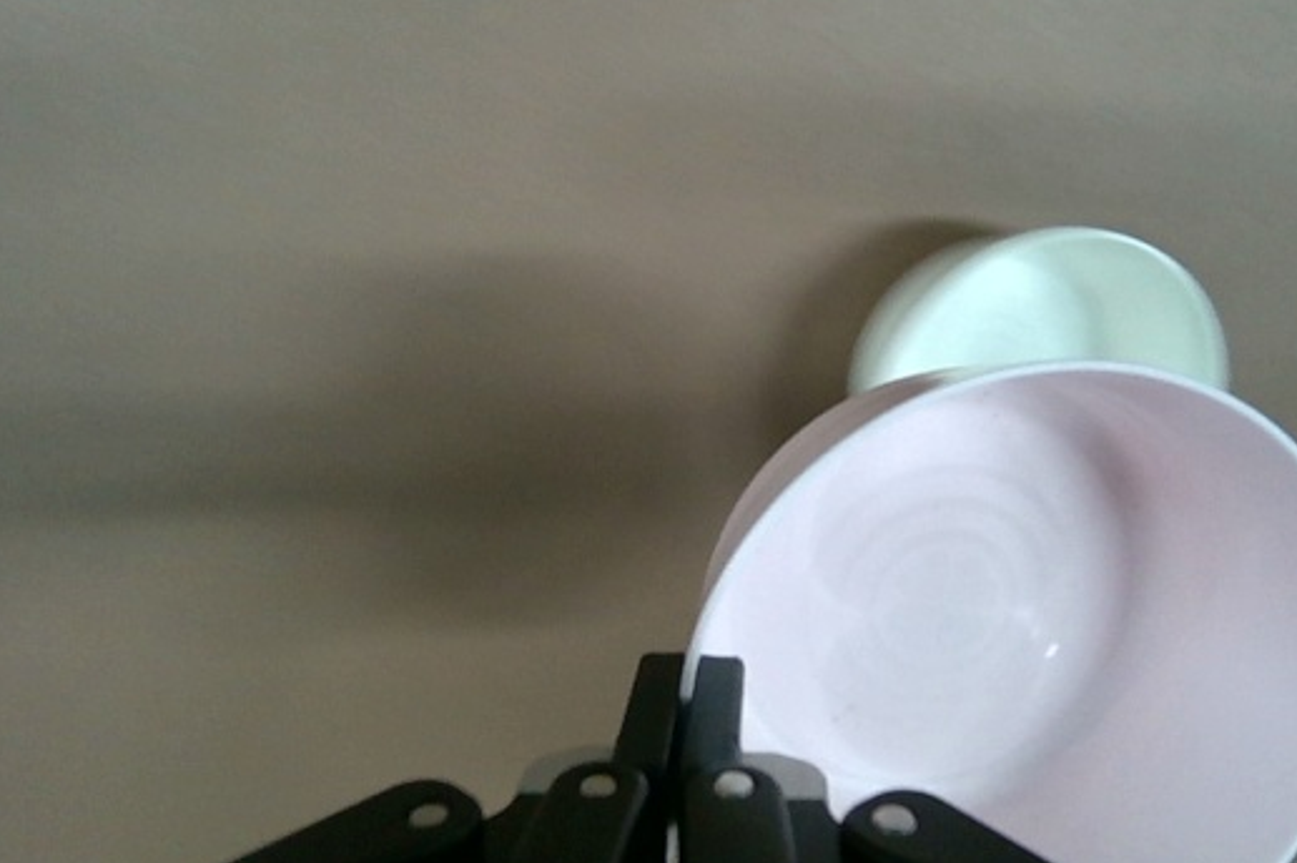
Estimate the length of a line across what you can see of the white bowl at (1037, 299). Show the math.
Physical size ≈ 11.1 cm
Edges: (873, 311), (1211, 306)
Size in pixels = sqrt((1211 - 873)^2 + (311 - 306)^2) = 338 px
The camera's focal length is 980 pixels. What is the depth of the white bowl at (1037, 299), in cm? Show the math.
Distance = focal length * physical size / size in pixels = 980 * 11.1 / 338 = 32.2 cm
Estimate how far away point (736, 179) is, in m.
0.292
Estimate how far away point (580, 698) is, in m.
0.333
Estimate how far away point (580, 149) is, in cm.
27.9
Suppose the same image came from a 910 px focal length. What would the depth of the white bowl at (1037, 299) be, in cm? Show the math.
Distance = focal length * physical size / size in pixels = 910 * 11.1 / 338 = 29.9 cm
